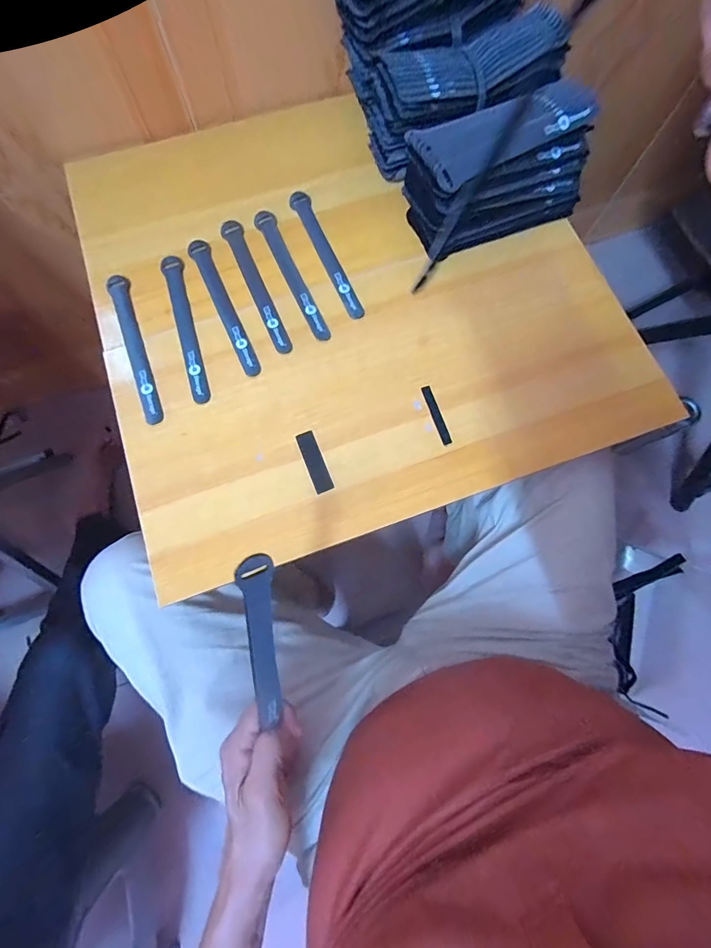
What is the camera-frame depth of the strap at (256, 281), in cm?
46.8
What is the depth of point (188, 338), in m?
0.452
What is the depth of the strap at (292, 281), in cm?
47.3
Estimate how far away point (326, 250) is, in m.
0.477
